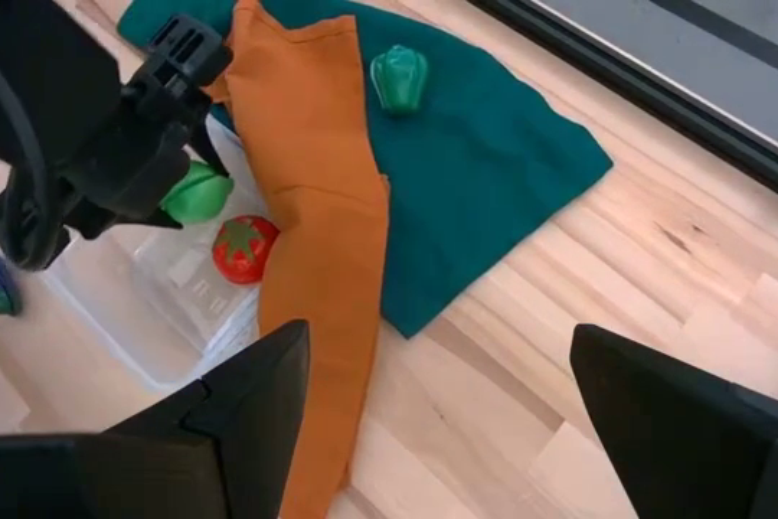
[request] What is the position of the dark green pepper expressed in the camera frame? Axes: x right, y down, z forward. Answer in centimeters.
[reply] [0.4, -15.5, 38.8]
